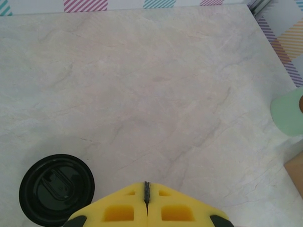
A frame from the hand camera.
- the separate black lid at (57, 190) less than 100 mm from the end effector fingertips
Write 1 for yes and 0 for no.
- 0
